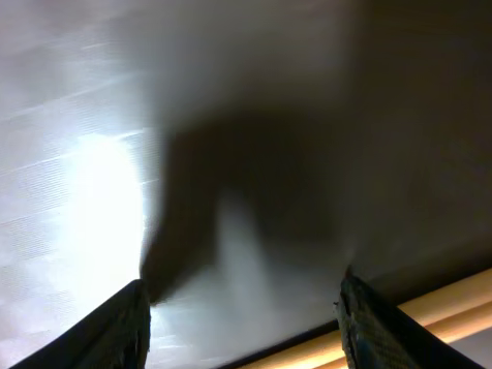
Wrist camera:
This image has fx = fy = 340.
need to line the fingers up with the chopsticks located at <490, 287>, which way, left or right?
Right.
